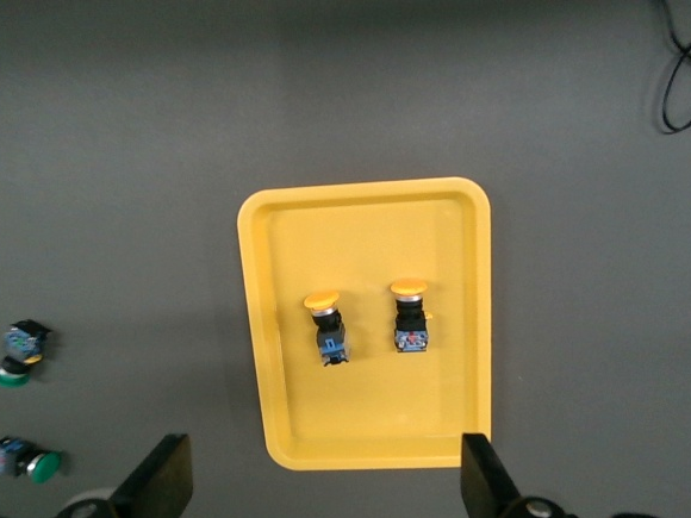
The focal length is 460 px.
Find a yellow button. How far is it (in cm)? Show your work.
Pixel: (322, 300)
Edges: (304, 304), (339, 297)
Span in pixels = √((339 - 304)² + (304 - 297)²) = 36 px
True span ≈ 3.9 cm
Depth = focal length × true span / span in pixels = 460 × 3.9 / 36 = 49.8 cm
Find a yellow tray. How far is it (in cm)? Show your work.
Pixel: (385, 410)
Edges: (362, 183), (377, 466)
Span in pixels = √((377 - 362)² + (466 - 183)²) = 283 px
True span ≈ 33.1 cm
Depth = focal length × true span / span in pixels = 460 × 33.1 / 283 = 53.8 cm
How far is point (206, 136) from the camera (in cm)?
50.3
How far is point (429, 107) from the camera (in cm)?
47.9
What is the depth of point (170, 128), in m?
0.504
